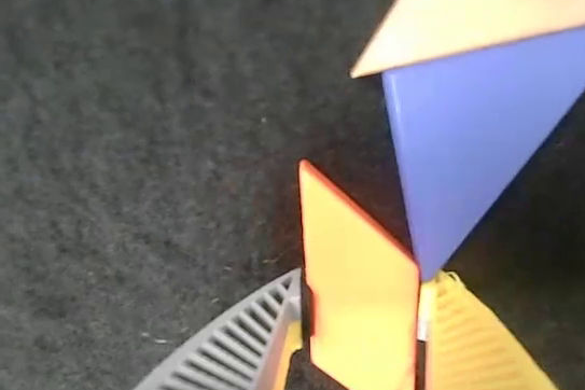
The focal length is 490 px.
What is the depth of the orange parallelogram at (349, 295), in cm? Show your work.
Real size: about 2.3 cm
Endpoints: (311, 298), (419, 291)
Size in the image = sqrt((419 - 311)^2 + (298 - 291)^2) = 108 px
Distance from the camera = focal length * real size / size in the image = 490 * 2.3 / 108 = 10.4 cm
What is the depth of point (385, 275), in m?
0.10
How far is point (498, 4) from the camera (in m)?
0.09
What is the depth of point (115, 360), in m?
0.12
